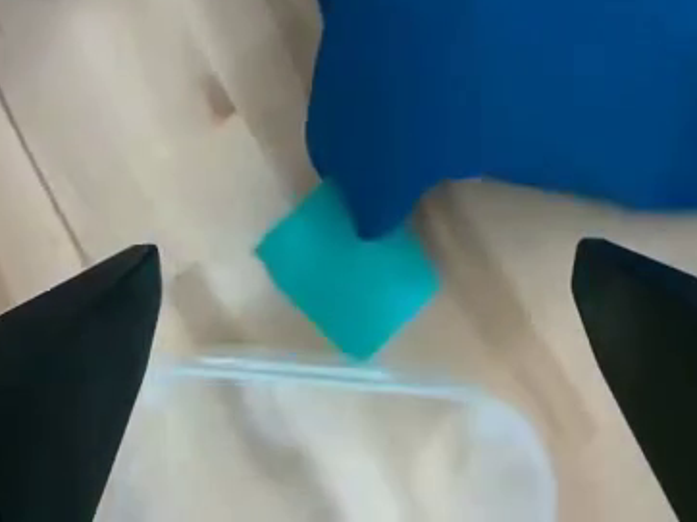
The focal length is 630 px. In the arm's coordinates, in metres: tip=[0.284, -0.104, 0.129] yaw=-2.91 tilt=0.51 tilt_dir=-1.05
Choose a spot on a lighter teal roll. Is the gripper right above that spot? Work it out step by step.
Lighter teal roll: at (347, 270)
Spot straight below the gripper: (404, 268)
Gap right in the picture ≈ -0.018 m
Gap up in the picture ≈ -0.001 m
Picture right, in the arm's axes = (cos(yaw), sin(yaw)) = (cos(-2.91), sin(-2.91)) = (-0.973, -0.230)
Picture up, in the arm's axes = (-sin(yaw), cos(yaw)) = (0.230, -0.973)
Move = gap right × picture right + gap up × picture up = -0.018 × (-0.973, -0.230) + (-0.001) × (0.230, -0.973) = (0.017, 0.005) m
New position = tip + move = (0.284, -0.104) + (0.017, 0.005) = (0.301, -0.099) m
Length of the move = √(0.017² + 0.005²) = 0.018 m
Lined up (within 0.02 m)? 0.018 < 0.02, so yes
